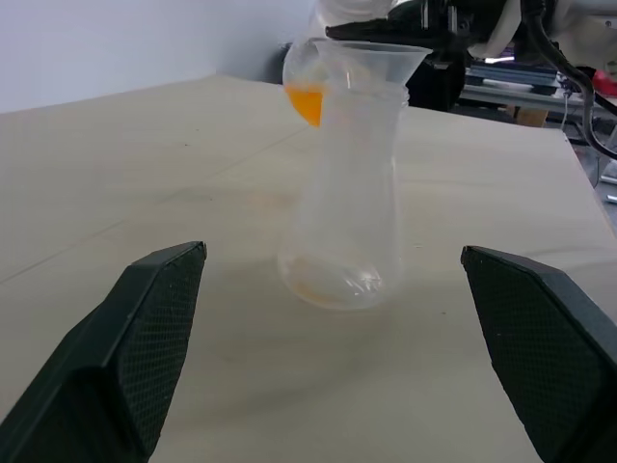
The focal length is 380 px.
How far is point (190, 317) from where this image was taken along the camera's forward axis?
0.092 m

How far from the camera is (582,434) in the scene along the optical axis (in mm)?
61

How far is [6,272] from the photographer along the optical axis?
27.3 cm

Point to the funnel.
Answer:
(379, 60)

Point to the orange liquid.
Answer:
[308, 100]

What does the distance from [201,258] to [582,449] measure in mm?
88

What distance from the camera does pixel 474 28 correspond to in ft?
0.726

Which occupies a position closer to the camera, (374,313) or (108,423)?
(108,423)

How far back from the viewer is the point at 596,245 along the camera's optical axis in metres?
0.367

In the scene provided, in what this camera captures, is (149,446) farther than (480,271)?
No

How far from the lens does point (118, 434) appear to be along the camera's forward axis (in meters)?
0.062

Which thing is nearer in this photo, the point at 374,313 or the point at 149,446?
the point at 149,446

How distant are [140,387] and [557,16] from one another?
0.993ft

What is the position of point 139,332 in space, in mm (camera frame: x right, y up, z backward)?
(-28, -17, -63)

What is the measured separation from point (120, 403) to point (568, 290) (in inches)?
3.14

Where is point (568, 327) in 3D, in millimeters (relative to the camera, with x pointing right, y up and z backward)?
(44, -16, -63)

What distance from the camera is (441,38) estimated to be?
22.3cm

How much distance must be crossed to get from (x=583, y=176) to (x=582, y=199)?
0.328 feet

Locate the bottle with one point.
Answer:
[349, 203]

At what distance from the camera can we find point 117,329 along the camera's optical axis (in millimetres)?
60
